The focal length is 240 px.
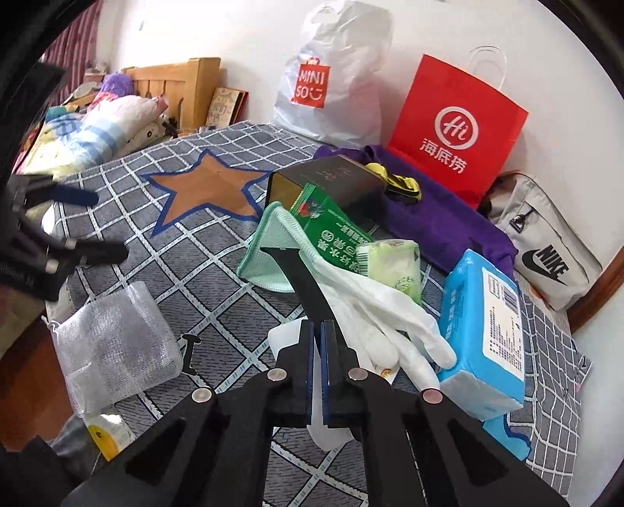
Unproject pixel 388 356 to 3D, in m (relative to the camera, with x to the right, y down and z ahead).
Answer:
(0.048, 0.060, 0.147)

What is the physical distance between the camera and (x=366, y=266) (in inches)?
7.16

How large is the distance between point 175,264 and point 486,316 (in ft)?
0.899

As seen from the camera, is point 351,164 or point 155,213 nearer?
point 155,213

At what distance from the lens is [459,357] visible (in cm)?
14.1

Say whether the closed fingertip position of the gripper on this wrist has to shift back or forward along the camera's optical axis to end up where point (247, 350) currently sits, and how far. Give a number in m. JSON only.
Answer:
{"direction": "forward", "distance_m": 0.030}

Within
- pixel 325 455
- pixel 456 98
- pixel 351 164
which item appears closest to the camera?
pixel 325 455

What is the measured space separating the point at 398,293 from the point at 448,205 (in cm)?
33.7

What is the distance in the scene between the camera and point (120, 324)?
135 millimetres

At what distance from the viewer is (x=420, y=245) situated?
0.280m

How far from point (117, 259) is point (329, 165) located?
0.224m

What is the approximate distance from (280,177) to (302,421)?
205mm

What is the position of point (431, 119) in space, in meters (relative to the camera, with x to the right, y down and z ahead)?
(0.218, -0.279, 0.359)

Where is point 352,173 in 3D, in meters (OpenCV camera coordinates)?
(0.040, -0.102, 0.252)

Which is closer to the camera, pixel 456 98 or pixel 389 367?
pixel 389 367

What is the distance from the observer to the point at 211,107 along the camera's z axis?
71.3 centimetres

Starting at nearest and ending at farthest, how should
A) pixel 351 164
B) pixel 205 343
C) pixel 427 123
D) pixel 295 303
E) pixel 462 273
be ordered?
pixel 205 343
pixel 295 303
pixel 462 273
pixel 351 164
pixel 427 123

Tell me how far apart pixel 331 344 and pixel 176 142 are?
41.2 centimetres

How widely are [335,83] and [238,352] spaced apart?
1.440 feet

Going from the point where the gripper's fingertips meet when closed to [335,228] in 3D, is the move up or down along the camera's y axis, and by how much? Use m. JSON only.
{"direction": "up", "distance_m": 0.067}

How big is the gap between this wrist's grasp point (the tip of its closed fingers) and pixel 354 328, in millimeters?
32

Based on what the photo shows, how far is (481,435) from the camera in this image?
0.042m

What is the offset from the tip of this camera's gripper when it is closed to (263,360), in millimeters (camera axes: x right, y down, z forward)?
(-39, 31, 28)

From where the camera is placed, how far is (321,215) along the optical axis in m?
0.195

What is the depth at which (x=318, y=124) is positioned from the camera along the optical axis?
1.383ft

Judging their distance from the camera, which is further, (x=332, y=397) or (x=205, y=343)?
(x=205, y=343)

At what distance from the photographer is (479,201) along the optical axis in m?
0.387
